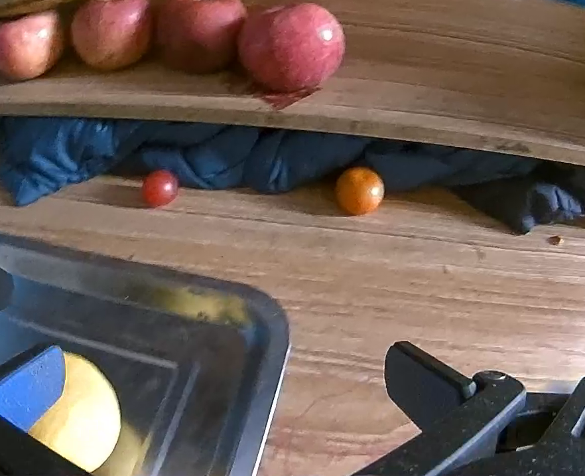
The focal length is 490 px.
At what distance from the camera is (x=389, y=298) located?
0.935 feet

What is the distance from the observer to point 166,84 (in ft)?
1.086

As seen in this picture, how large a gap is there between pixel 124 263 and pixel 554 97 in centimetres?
33.2

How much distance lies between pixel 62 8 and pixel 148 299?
24.1cm

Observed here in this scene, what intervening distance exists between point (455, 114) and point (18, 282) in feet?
0.994

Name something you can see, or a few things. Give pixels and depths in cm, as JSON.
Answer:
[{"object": "large yellow citrus", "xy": [87, 413], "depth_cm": 17.8}, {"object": "red cherry tomato", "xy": [161, 189], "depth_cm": 32.9}, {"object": "dark blue cloth", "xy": [219, 161], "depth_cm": 34.5}, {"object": "steel tray", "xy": [259, 327], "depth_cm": 25.6}, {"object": "wooden shelf", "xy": [452, 115], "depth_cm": 30.9}]

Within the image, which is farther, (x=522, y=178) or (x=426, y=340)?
(x=522, y=178)

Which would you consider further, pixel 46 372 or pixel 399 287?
pixel 399 287

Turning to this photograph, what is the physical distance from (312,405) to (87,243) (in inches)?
7.17

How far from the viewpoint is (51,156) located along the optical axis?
333 millimetres

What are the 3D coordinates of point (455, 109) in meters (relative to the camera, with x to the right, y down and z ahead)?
(0.112, -0.085, 0.314)

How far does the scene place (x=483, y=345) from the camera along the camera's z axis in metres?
0.261

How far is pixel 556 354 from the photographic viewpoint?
255 millimetres

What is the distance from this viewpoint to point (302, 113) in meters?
0.306

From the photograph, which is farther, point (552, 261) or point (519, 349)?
point (552, 261)

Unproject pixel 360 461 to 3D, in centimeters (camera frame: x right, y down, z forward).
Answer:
(3.4, 10.3, 21.3)

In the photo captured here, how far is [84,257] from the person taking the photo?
0.910ft

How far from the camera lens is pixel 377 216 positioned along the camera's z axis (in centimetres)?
33.7
